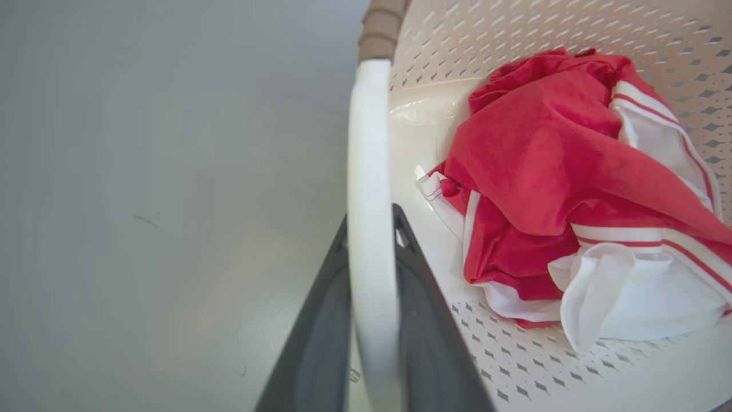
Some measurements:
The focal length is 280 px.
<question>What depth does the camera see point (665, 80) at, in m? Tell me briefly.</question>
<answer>Relative to the camera, point (665, 80) sits at a depth of 0.183 meters.</answer>
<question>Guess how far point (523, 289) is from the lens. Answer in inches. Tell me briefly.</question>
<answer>Point (523, 289) sits 7.7 inches from the camera.</answer>
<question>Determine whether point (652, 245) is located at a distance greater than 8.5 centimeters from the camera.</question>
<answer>yep</answer>
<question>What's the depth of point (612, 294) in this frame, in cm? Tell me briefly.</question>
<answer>Point (612, 294) has a depth from the camera of 14.4 centimeters.</answer>
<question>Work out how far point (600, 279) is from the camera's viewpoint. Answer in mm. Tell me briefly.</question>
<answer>The camera is separated from point (600, 279) by 150 millimeters.</answer>
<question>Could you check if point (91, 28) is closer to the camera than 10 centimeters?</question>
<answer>nope</answer>
